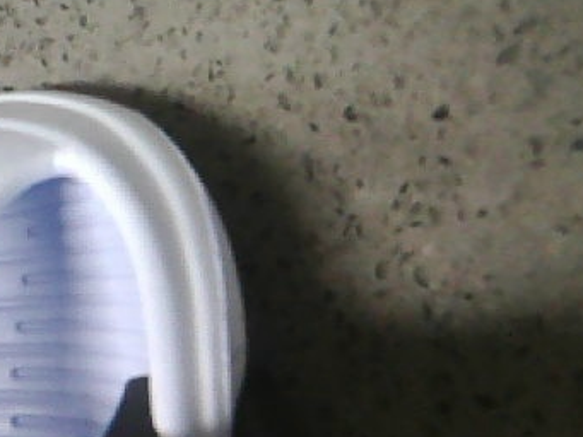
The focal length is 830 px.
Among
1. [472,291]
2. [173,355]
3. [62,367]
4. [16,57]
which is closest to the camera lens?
[173,355]

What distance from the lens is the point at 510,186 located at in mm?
121

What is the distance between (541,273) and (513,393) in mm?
17

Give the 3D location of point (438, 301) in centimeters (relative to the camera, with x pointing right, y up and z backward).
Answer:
(2.1, -1.2, -12.5)

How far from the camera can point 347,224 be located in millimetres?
132

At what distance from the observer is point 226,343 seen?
0.10 metres

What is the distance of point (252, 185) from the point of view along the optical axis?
0.459ft

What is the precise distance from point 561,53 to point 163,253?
0.198 feet

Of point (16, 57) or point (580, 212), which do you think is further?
point (16, 57)

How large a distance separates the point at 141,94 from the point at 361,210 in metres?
0.05

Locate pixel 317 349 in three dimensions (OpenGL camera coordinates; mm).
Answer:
(4, -21, -133)

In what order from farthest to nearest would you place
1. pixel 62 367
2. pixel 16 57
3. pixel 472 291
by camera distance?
pixel 16 57 → pixel 62 367 → pixel 472 291

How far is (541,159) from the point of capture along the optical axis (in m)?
0.12

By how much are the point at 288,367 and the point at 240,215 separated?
26 mm

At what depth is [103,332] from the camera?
14.2cm

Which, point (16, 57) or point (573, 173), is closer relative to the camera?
point (573, 173)

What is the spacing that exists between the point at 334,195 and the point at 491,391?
0.04 m

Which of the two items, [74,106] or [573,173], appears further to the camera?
[74,106]

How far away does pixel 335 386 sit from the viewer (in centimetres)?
13.1

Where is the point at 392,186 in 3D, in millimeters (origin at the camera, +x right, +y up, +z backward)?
(15, 5, -128)

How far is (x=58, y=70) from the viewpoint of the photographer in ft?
0.53

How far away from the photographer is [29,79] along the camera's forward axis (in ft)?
0.54

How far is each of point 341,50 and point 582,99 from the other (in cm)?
3.6
